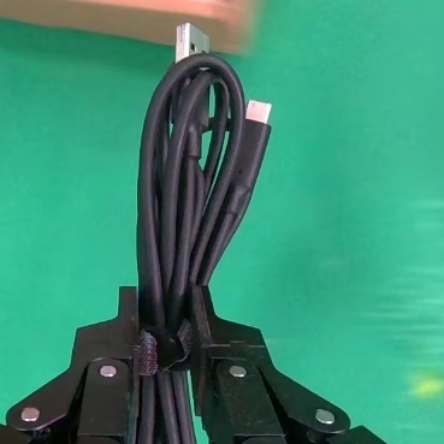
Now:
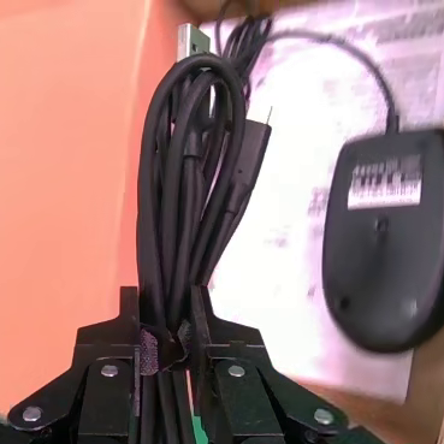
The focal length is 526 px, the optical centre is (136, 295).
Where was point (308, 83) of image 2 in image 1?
out of view
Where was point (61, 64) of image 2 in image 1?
out of view
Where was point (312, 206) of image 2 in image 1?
out of view
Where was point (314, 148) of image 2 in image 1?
out of view
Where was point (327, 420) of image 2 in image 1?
on the gripper
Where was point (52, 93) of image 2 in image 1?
out of view
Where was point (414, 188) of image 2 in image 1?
out of view
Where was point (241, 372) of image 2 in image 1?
on the gripper
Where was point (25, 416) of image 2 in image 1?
on the gripper
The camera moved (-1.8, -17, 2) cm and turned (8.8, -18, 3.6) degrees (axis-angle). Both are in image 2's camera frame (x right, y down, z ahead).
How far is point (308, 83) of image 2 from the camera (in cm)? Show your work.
Match in image 1: out of view, so can't triangulate
Estimated depth ≈ 28.2 cm
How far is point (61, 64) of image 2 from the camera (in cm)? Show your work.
Match in image 1: out of view, so can't triangulate
Estimated depth ≈ 33.2 cm
